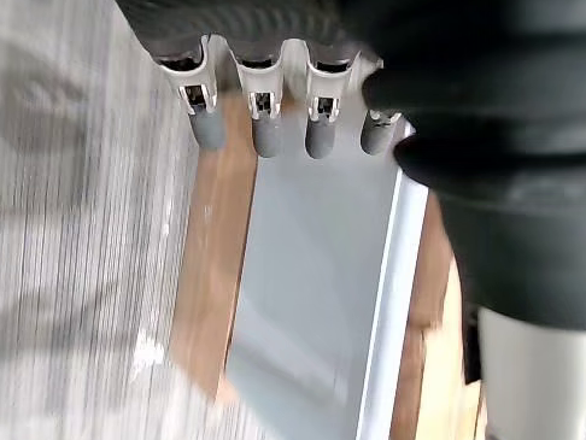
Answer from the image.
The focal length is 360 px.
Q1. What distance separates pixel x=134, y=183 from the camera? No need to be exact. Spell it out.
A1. six hundred fifty-three millimetres

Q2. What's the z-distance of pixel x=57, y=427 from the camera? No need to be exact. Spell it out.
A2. six hundred forty-five millimetres

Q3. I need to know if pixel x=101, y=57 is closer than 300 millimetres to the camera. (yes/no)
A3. no

